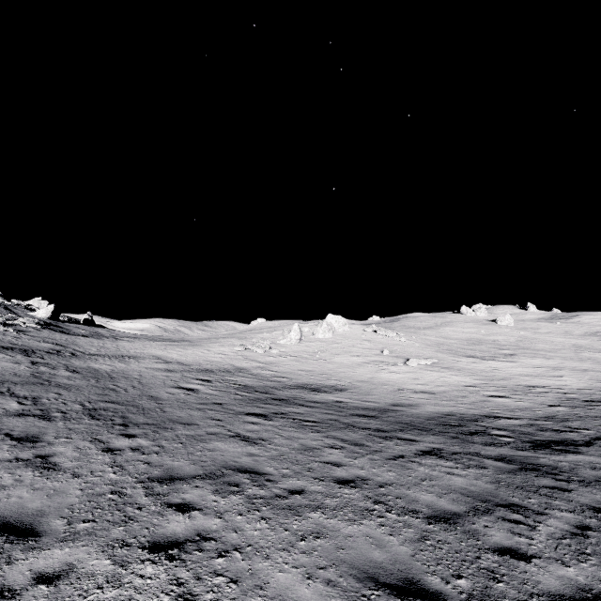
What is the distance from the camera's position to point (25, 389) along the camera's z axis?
11.8 metres

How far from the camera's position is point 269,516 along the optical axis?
18.2ft

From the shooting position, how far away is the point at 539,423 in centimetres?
1449

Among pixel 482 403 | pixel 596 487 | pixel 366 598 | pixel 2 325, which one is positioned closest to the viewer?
pixel 366 598

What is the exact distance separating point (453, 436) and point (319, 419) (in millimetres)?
5367

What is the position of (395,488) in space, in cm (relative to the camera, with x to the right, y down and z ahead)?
(226, 447, 714)

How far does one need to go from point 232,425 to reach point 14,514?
20.5 ft

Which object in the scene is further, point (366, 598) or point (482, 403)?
point (482, 403)

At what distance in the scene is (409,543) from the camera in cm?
518

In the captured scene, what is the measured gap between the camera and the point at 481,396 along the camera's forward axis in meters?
20.0

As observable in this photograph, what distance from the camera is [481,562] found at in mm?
4863

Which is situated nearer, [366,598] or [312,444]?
[366,598]

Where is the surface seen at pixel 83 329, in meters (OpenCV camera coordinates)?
(-27.78, 3.66, 38.41)

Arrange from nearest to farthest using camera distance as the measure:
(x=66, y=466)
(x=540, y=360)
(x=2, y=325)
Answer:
(x=66, y=466)
(x=2, y=325)
(x=540, y=360)

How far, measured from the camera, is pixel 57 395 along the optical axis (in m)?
11.6

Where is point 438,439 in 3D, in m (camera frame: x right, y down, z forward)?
(5.24, 5.27, 11.44)

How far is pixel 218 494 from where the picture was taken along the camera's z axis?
6098 millimetres

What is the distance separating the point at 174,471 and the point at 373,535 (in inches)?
175

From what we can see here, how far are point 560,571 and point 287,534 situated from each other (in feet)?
14.4

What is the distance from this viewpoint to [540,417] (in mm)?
15445

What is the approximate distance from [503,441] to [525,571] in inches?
326

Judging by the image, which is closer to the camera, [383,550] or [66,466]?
[383,550]

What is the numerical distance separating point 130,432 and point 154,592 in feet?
20.0
